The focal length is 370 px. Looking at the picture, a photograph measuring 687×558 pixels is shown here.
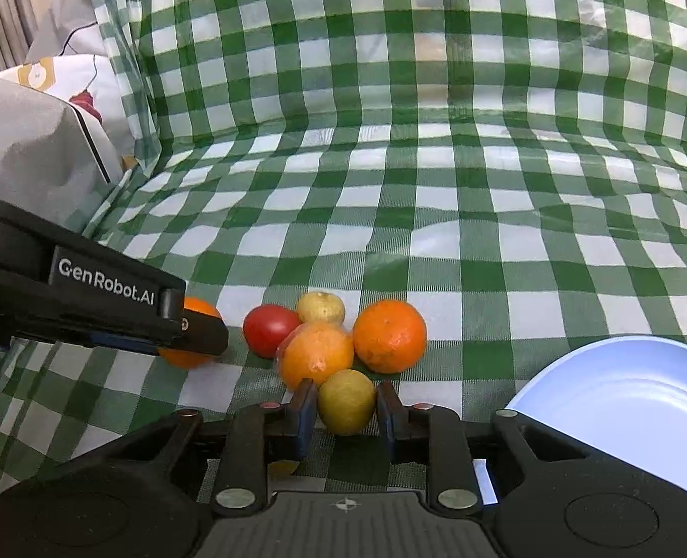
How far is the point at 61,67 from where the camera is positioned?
337 millimetres

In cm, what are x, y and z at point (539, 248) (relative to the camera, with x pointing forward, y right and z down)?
(22.8, 13.0, -2.2)

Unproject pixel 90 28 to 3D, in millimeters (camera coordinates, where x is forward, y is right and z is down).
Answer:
(331, -335, -340)

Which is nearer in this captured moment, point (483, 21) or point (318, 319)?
point (318, 319)

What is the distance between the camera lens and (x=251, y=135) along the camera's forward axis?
1.355 ft

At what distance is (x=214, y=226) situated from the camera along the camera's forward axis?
0.292m

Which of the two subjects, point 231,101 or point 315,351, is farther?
point 231,101

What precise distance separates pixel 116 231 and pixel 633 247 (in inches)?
17.20

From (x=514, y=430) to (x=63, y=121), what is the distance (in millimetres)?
429

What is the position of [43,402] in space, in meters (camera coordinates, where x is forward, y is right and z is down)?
(0.189, -0.208, 0.082)

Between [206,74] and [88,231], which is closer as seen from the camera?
[88,231]

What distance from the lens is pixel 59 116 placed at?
10.74 inches

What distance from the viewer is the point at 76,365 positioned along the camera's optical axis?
0.688 feet

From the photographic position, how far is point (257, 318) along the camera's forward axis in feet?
0.654

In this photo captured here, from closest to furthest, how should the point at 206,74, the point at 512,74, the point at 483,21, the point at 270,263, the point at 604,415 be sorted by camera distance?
the point at 604,415 < the point at 270,263 < the point at 483,21 < the point at 512,74 < the point at 206,74

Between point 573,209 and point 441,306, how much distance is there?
144mm

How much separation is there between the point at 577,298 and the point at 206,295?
0.778ft

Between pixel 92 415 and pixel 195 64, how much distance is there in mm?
383

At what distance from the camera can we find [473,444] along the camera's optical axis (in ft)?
0.274

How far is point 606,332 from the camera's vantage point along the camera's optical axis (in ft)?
0.574

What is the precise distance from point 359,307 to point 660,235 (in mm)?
246

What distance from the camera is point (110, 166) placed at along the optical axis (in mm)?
367

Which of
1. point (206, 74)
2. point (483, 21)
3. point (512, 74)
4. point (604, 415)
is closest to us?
point (604, 415)
